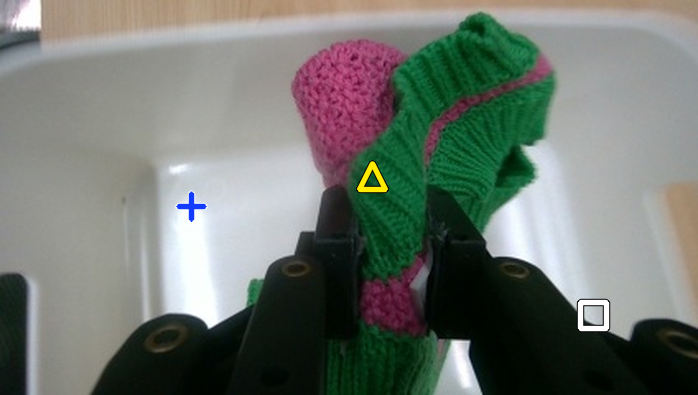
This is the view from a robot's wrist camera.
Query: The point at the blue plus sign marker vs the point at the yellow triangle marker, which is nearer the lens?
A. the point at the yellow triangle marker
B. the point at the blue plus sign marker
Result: A.
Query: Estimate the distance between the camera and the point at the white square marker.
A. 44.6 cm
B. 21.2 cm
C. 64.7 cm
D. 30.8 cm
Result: B.
